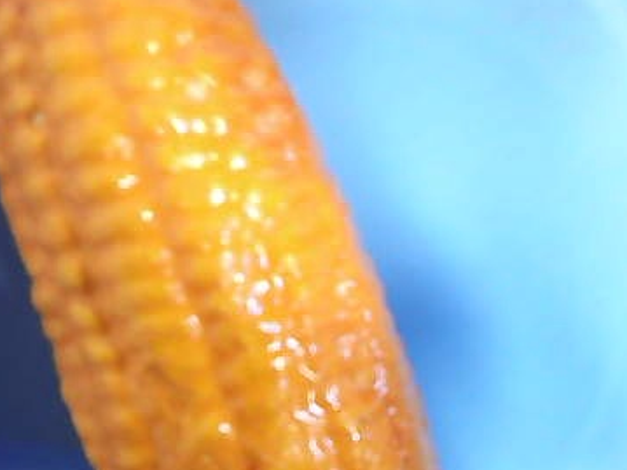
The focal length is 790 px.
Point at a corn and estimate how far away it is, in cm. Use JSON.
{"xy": [240, 392], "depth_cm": 8.5}
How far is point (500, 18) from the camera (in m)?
0.16
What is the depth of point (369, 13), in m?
0.15
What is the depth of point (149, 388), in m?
0.09
